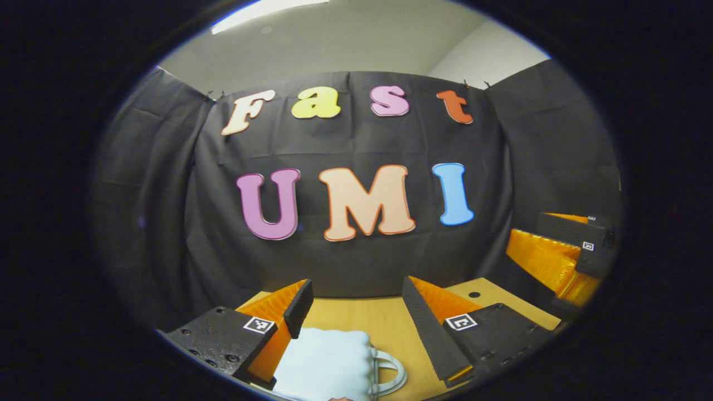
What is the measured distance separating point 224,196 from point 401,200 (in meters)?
0.782

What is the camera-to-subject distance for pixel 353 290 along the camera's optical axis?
0.693 metres

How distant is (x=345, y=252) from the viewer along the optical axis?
68.0 cm

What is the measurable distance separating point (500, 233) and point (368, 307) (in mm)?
724

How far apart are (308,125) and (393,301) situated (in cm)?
90.5

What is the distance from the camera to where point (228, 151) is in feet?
2.121

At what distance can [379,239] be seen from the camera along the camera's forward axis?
0.681 metres

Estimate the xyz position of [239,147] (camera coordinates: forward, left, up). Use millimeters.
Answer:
(649, 530, 288)

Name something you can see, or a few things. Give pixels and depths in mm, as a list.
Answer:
- black cloth wall (357, 267): 685 mm

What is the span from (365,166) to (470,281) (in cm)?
78.0

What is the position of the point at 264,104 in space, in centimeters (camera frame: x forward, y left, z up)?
(64.3, 43.4, 52.8)

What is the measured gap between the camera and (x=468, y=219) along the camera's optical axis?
0.690 metres

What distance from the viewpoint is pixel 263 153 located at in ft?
2.148

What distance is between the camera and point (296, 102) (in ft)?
2.128

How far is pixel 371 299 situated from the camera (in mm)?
668
